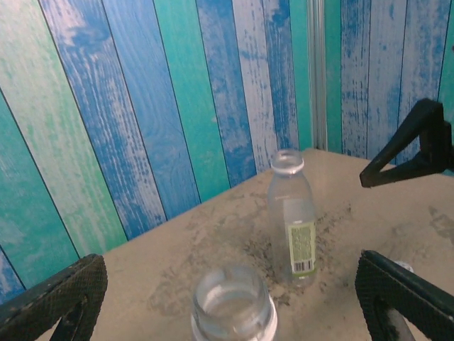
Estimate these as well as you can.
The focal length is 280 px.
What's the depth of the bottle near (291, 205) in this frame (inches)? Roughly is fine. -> I'd estimate 14 in.
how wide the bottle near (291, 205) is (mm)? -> About 56 mm, judging by the image.
